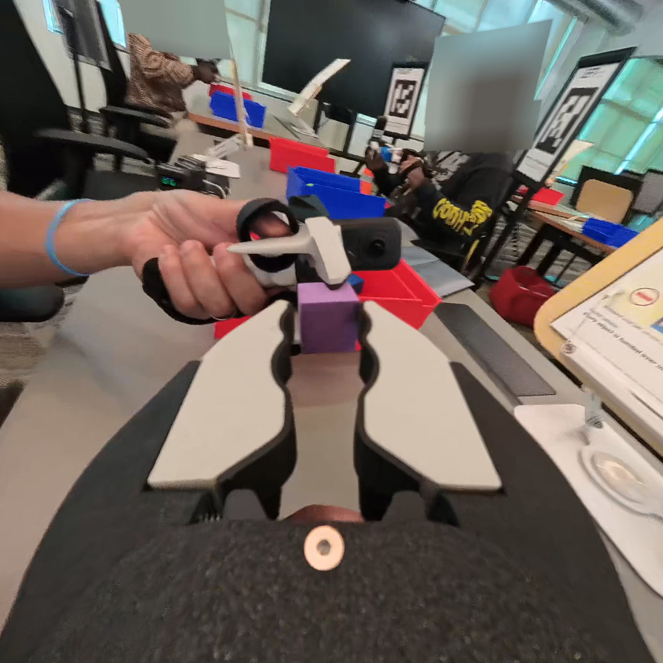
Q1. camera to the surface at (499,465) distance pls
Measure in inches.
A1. 2.6

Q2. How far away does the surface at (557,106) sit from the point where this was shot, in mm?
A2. 907

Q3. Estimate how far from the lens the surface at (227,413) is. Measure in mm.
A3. 76

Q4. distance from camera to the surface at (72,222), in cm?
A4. 25.3

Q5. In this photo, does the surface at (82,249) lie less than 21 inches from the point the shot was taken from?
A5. yep

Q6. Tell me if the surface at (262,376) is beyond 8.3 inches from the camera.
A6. nope

